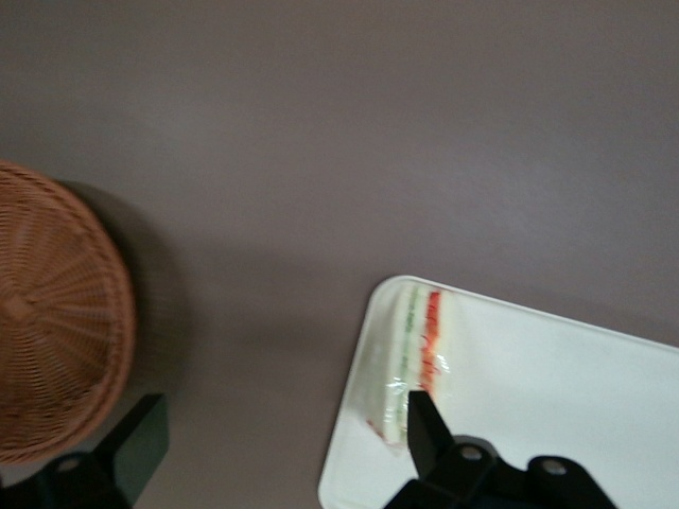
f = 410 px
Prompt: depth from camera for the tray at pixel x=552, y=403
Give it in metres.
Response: That's 0.396 metres.

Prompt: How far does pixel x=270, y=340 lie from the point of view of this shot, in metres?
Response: The depth is 0.421 metres.

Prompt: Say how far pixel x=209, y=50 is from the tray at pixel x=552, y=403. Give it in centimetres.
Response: About 47.9 centimetres.

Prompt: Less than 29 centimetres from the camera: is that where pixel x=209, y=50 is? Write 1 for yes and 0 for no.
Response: 0

